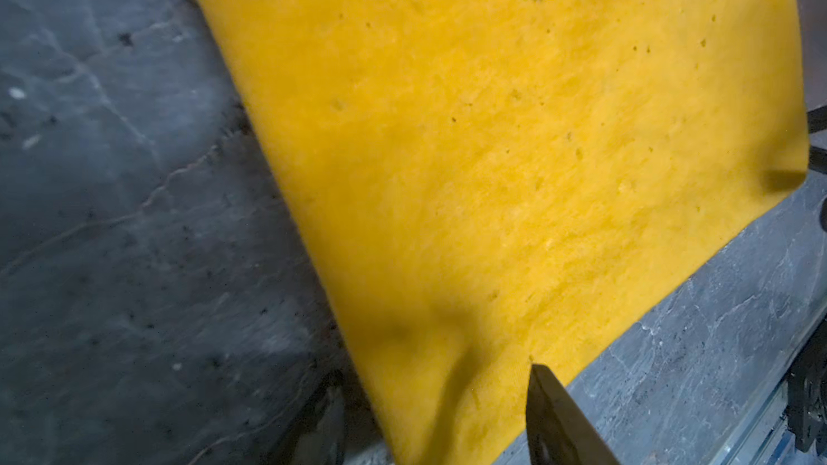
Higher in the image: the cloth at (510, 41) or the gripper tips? the cloth at (510, 41)
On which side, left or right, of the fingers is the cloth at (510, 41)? right
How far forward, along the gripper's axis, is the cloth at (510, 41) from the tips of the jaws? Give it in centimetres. 3.8 centimetres
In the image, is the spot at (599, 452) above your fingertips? no
